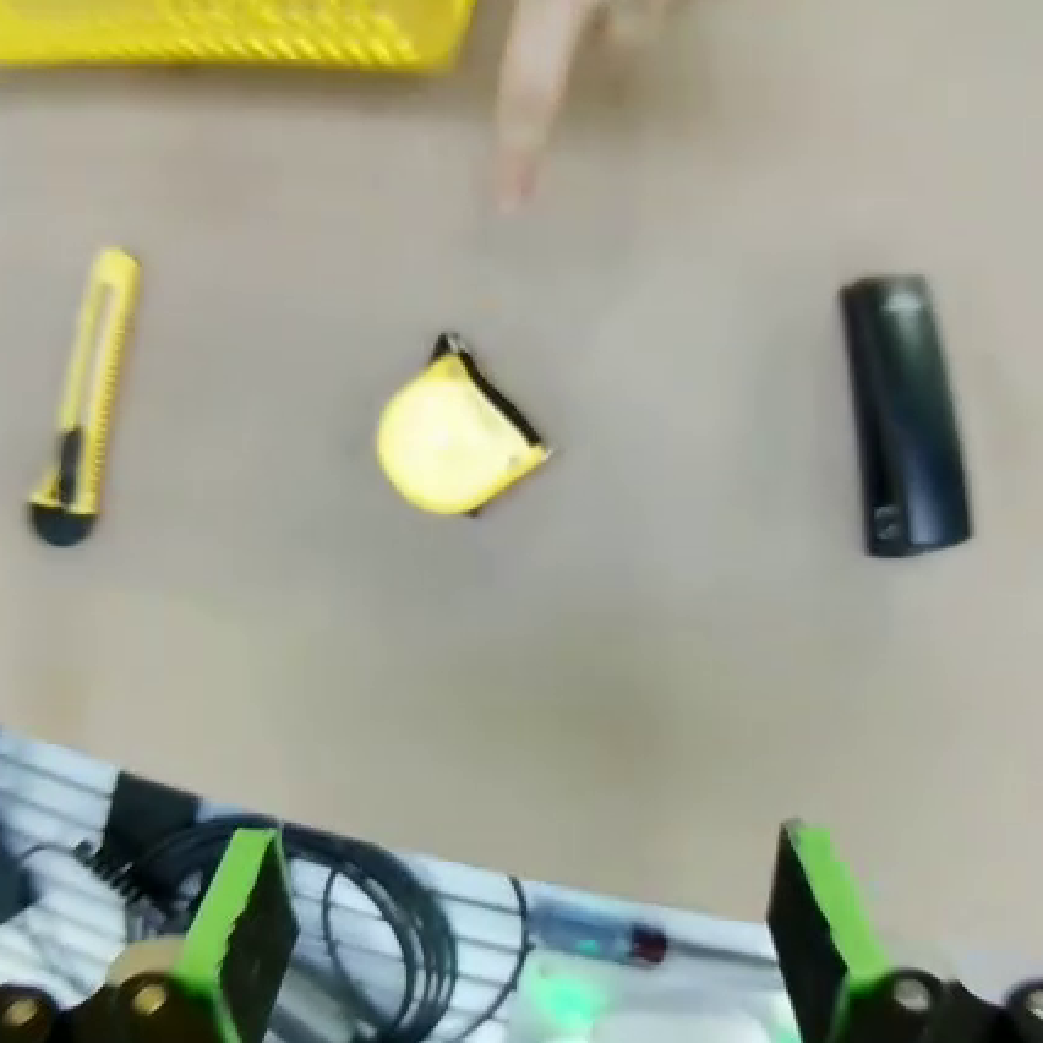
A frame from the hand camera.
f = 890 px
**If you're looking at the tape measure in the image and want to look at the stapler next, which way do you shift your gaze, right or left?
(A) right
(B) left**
(A)

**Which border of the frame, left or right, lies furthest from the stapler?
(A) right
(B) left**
(B)

